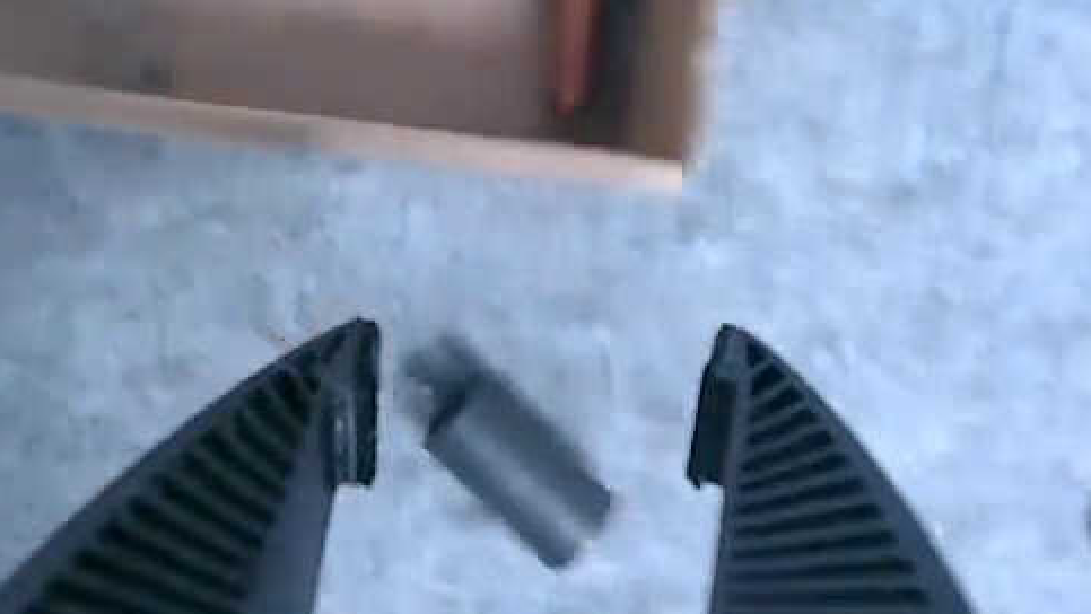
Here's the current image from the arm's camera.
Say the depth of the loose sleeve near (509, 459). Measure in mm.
176 millimeters
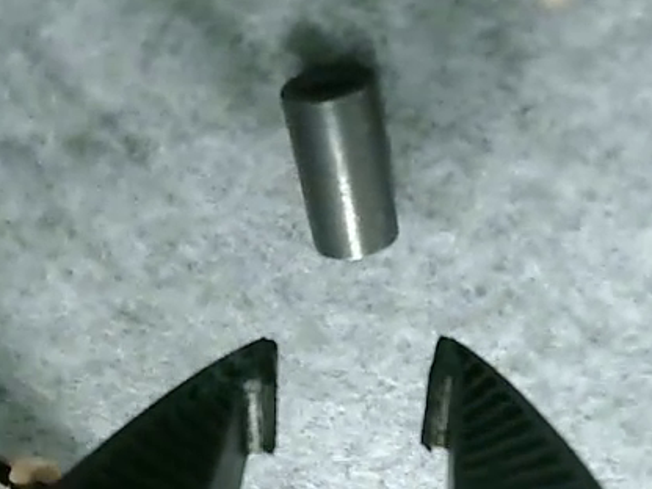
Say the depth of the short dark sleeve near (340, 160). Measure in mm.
130 millimeters
